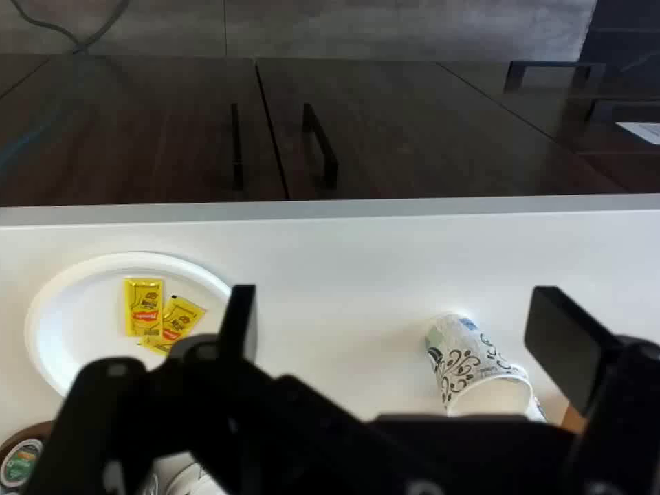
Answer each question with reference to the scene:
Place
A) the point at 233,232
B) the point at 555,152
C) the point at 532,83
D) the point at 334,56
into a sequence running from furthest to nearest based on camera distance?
the point at 334,56 > the point at 532,83 > the point at 555,152 > the point at 233,232

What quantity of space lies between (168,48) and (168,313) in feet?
2.84

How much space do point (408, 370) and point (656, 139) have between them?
52.3 centimetres

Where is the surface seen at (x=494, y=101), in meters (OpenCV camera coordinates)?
(0.299, -0.267, 0.946)

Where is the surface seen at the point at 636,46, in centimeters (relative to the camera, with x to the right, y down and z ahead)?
(72.7, -47.9, 125.7)

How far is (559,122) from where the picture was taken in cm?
83.6

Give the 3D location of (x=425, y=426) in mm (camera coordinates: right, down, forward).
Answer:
(18, 34, 96)

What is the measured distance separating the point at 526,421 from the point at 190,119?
0.75 metres

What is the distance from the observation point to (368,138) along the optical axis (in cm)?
73.1

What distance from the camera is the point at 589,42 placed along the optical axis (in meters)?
1.24

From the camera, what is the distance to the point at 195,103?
2.772 ft

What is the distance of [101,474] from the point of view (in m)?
0.08

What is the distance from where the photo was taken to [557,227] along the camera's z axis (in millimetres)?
561

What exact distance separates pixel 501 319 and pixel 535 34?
95.3 centimetres

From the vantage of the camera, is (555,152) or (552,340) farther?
(555,152)

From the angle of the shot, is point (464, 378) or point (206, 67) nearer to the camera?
point (464, 378)

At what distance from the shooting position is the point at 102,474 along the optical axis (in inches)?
3.07

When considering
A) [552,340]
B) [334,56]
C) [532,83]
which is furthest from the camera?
[334,56]

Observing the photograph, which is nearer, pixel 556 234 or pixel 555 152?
pixel 556 234

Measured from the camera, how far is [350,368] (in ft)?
2.03

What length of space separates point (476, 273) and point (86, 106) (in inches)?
26.04

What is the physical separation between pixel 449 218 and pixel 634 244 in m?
0.22

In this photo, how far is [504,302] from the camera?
60.1cm
